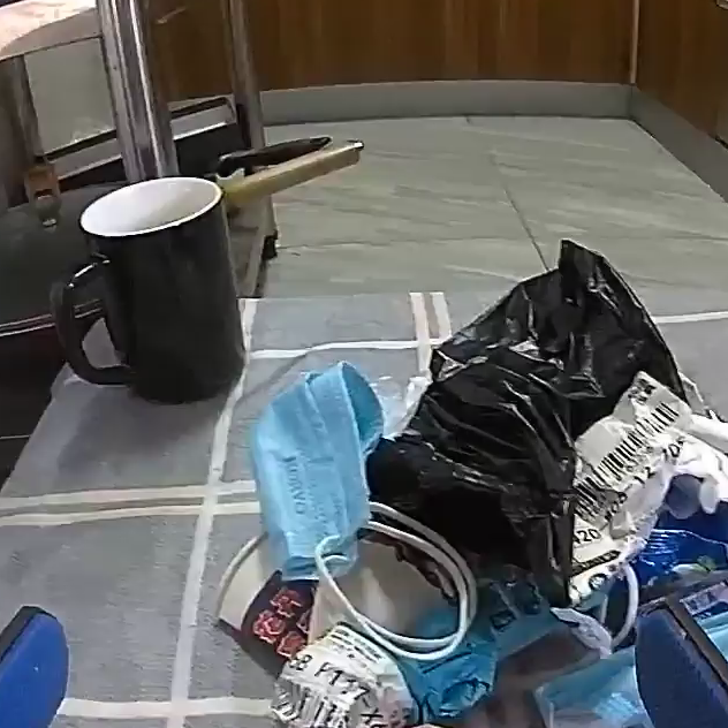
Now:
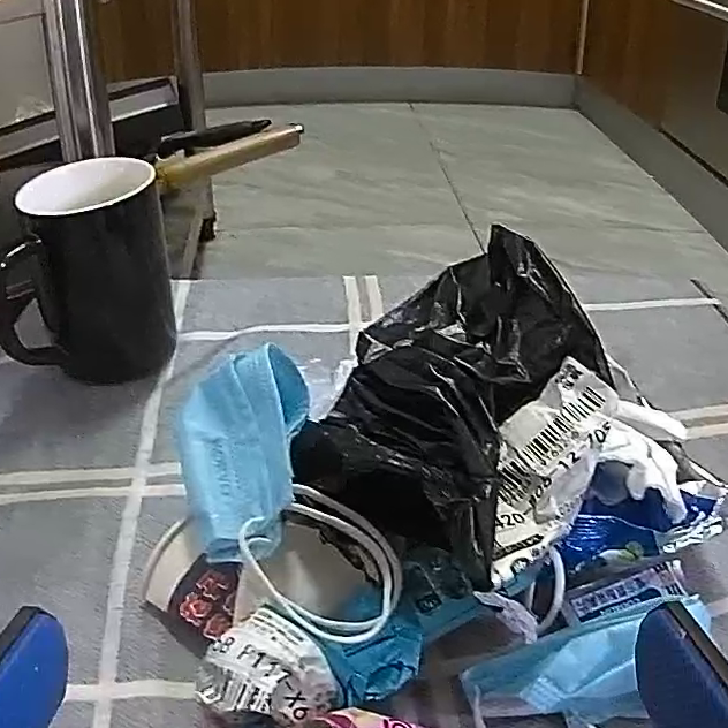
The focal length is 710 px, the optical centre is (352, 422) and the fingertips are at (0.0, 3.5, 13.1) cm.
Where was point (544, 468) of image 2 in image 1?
[619, 483]
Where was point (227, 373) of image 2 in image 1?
[301, 392]
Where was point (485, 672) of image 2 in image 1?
[559, 687]
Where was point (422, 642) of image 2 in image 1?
[496, 658]
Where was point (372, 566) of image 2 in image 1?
[448, 583]
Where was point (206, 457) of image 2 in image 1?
[281, 476]
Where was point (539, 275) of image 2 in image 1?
[610, 290]
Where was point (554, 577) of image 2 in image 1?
[627, 592]
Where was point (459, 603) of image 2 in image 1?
[533, 619]
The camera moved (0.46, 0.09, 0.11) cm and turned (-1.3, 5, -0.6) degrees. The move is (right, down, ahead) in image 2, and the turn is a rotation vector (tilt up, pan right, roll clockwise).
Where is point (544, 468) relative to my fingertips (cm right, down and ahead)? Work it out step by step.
Match in image 1: (619, 483)
Lens distortion: small
Without the rotation = (619, 483) rotated by (1.3, -5, 0.6) degrees = (549, 468)
Parallax in x = 549 − 544 = 5 px, too small to triangulate
Estimated depth ≈ 21.1 cm
Right of the camera ≈ 5.9 cm
Down from the camera ≈ 1.4 cm
From the fingertips = (right, down, depth) − fingertips = (5.9, 1.4, 21.1) − (0.0, 3.5, 13.1) = (5.9, -2.1, 8.0) cm
Would closing now pinch that exact spot? no
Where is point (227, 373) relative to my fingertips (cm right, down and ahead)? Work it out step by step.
Match in image 1: (301, 392)
Lens distortion: too large to triangulate
Estimated depth ≈ 27.4 cm
Right of the camera = (x − centre x) × depth / focal length = (227 − 352) × 27.4 / 710 = -4.8 cm
Down from the camera = (y − centre y) × depth / focal length = (373 − 422) × 27.4 / 710 = -1.9 cm
From the fingertips = (right, down, depth) − fingertips = (-4.8, -1.9, 27.4) − (0.0, 3.5, 13.1) = (-4.8, -5.4, 14.3) cm
Would closing now pinch that exact spot? no
